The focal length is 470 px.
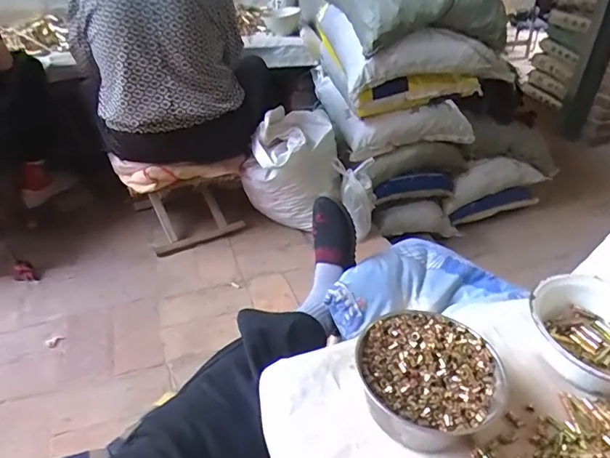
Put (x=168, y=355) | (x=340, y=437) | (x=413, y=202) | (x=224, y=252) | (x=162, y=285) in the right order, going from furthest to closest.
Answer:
1. (x=413, y=202)
2. (x=224, y=252)
3. (x=162, y=285)
4. (x=168, y=355)
5. (x=340, y=437)

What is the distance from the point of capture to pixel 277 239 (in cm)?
150.1

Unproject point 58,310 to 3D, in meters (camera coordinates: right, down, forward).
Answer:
(-0.636, 0.211, 1.220)

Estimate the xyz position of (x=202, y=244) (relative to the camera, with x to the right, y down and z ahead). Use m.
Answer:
(-0.314, 0.048, 1.454)

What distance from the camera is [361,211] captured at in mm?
1490

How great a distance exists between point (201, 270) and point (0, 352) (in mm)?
510

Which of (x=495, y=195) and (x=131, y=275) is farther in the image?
(x=495, y=195)

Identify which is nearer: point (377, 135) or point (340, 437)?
point (340, 437)

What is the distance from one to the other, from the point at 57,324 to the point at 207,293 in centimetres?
37.5

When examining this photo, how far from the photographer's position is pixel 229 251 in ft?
4.72

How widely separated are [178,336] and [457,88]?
3.763ft

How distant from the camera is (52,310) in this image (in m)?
1.22

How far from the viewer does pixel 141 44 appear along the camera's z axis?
116.8cm

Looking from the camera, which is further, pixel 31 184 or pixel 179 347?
pixel 31 184

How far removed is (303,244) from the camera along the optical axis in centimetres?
148.6

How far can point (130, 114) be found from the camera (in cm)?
119.1

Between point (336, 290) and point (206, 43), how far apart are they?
32.76 inches

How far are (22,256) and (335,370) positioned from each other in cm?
106.5

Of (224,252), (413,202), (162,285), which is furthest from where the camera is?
(413,202)

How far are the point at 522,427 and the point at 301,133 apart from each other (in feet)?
3.66

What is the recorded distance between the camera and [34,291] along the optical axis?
127.6cm

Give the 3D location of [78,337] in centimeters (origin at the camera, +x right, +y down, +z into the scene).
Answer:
(-55.2, 26.4, 114.9)

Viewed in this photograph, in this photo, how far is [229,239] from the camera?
1.48 m
